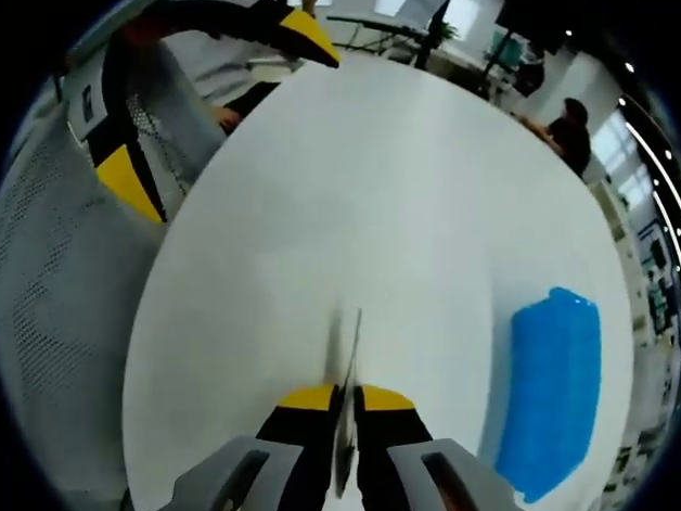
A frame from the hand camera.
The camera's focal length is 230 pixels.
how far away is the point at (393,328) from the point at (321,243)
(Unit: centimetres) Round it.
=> I'd say 7 centimetres.
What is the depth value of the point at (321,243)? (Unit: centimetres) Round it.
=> Looks like 15 centimetres.
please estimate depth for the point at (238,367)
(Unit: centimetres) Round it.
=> It's roughly 11 centimetres from the lens.
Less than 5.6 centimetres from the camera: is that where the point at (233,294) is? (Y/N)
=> N
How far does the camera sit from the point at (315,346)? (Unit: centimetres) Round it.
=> About 13 centimetres.
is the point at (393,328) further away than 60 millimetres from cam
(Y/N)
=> Y
